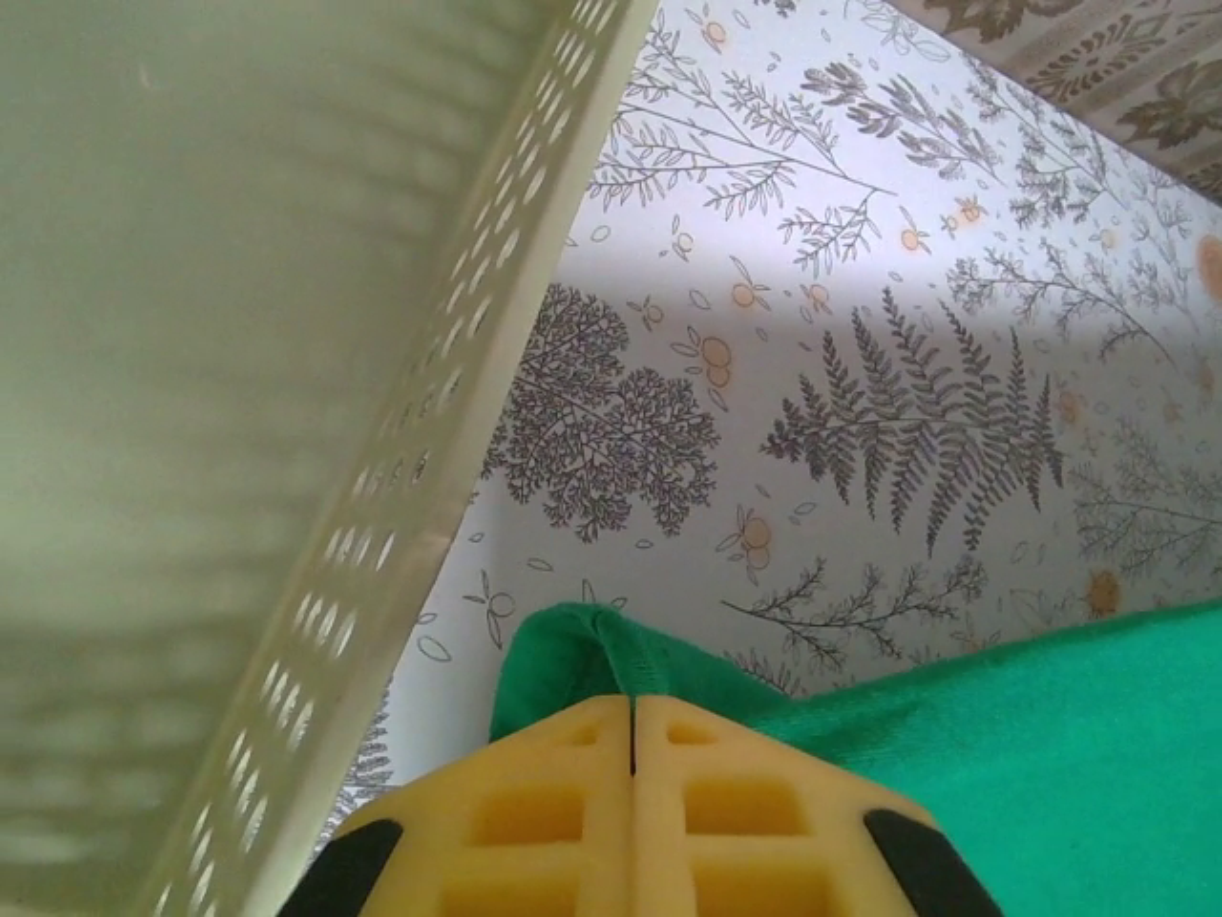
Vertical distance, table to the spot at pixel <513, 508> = 0.0cm.
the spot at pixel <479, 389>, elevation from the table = 8.2cm.
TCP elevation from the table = 11.0cm.
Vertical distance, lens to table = 19.7cm.
